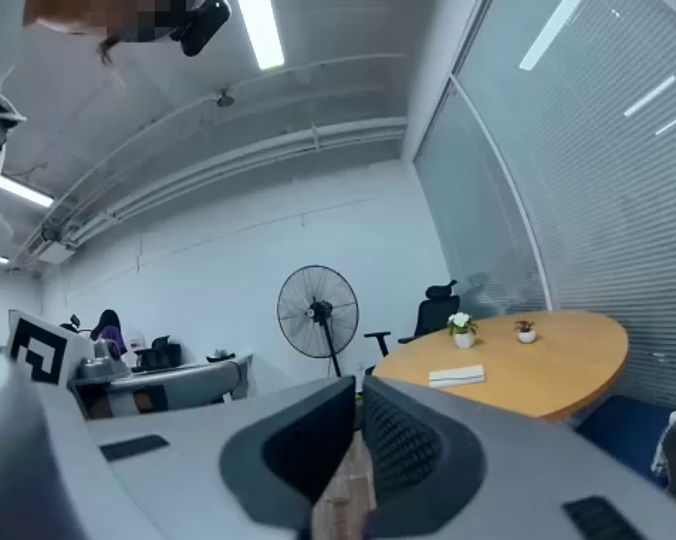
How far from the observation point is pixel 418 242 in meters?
2.19

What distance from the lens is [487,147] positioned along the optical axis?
102.5 centimetres

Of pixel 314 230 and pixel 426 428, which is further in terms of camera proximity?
pixel 314 230

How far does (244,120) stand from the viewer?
2143mm

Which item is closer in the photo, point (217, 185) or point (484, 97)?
point (484, 97)

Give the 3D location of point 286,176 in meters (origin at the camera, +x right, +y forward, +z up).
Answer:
(-0.656, 2.515, 1.146)

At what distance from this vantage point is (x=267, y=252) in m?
2.36

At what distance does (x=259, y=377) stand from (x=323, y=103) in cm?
325.8

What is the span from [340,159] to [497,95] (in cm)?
195.7

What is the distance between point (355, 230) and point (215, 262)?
168.6cm

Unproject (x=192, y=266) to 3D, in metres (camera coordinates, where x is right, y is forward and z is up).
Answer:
(-1.795, 2.408, 0.043)

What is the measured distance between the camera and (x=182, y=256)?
2.44 m

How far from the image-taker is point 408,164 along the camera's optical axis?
7.440 ft

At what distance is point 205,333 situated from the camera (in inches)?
88.86

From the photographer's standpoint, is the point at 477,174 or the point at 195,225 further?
the point at 195,225

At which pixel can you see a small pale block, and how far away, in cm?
(456, 377), 55.8 cm

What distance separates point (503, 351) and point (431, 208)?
1747 millimetres

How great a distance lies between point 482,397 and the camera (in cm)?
41.6
